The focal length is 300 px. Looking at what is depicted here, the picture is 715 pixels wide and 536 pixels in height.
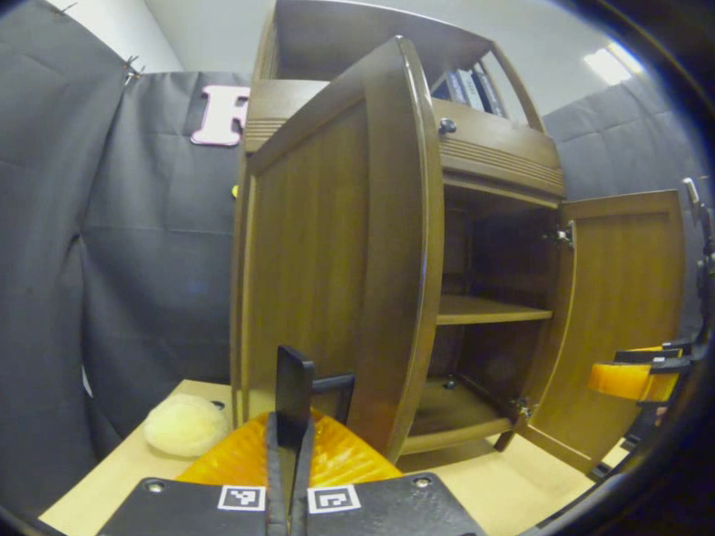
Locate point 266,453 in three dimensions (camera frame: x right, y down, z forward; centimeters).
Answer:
(-3.0, 8.3, 8.8)

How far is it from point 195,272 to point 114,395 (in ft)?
1.917

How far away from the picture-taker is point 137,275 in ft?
2.149

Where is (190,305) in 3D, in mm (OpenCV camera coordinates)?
(-458, 120, 699)

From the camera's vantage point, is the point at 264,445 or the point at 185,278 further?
the point at 185,278

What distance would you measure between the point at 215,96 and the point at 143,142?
1.001 ft

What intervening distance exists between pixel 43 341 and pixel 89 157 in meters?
0.663

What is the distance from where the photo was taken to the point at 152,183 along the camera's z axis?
2.168 ft

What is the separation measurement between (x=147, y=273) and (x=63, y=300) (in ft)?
0.952

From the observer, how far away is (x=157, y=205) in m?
0.668

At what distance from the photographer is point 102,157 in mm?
602

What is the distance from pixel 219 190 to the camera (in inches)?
28.37

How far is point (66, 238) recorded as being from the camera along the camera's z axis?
493 mm

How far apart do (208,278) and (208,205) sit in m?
0.238

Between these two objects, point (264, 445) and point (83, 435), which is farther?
point (83, 435)

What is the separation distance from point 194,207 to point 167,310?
35.0 cm

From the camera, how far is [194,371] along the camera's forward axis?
2.300 feet

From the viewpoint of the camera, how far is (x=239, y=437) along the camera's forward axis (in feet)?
0.311

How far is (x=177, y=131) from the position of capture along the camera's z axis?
68.5cm

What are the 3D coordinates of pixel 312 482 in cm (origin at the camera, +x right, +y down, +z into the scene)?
(-0.9, 8.0, 7.0)
